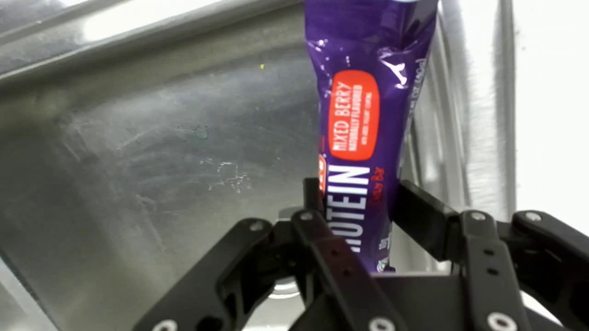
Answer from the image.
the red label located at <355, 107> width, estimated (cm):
2
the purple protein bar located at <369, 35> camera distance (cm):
12
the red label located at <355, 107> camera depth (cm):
13
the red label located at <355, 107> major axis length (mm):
36
